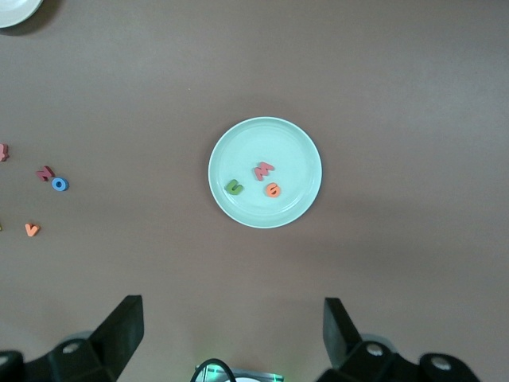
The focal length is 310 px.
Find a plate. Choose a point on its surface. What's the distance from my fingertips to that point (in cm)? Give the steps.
Where the fingertips would meet: at (236, 304), depth ~ 16.4 cm
Plate: at (271, 141), depth ~ 54.3 cm
Forward = object depth - fingertip depth = 54.3 - 16.4 = 37.9 cm
Right of the fingertips ~ 3.7 cm
Down from the fingertips ~ -14.9 cm
Total distance = sqrt(forward**2 + right**2 + down**2) = sqrt(37.9**2 + 3.7**2 + (-14.9)**2) = 40.9 cm
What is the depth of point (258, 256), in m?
0.60
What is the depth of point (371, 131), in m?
0.54
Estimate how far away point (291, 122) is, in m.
0.51
